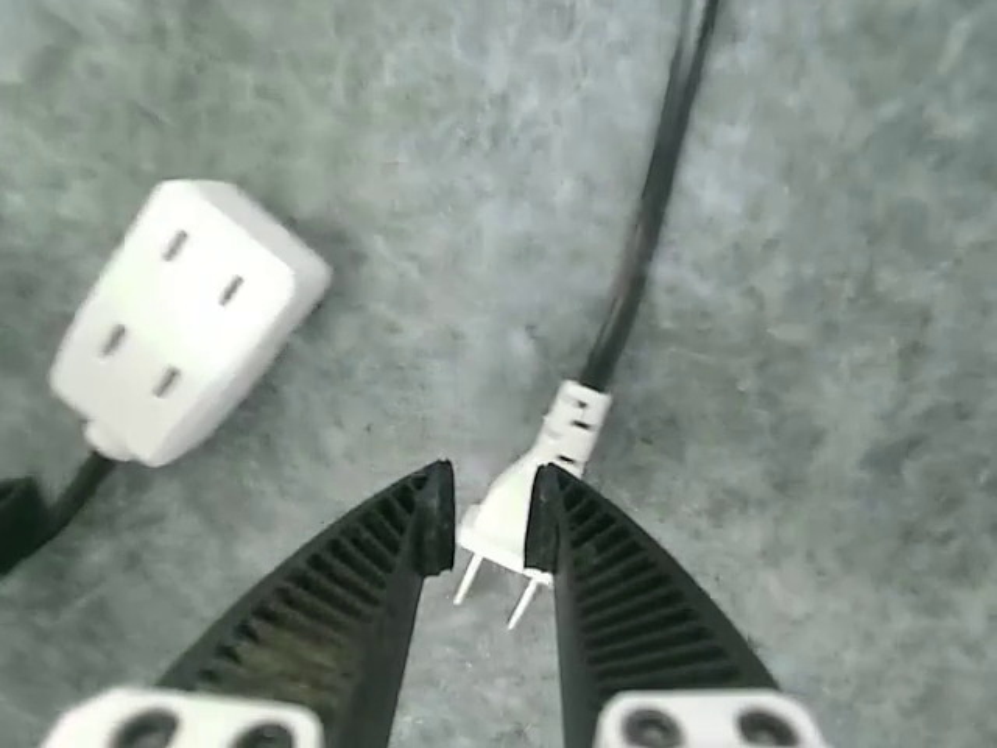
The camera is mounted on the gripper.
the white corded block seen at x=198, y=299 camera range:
12.4cm
